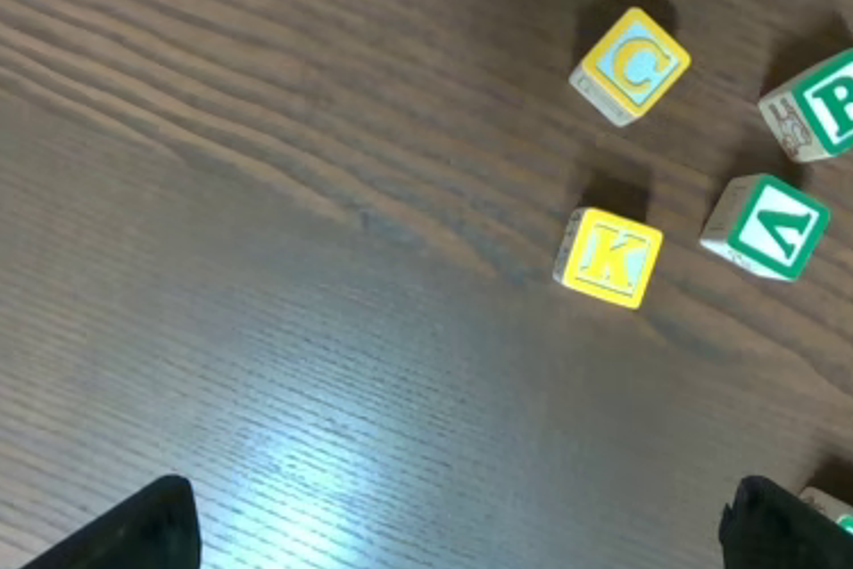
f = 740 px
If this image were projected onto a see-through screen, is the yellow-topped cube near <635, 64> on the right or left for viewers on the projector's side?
Right.
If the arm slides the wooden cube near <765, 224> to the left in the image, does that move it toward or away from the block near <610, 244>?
Toward.
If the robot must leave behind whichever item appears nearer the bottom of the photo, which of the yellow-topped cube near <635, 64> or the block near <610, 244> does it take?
The yellow-topped cube.
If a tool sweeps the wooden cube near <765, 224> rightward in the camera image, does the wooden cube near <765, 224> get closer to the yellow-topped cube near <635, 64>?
No.
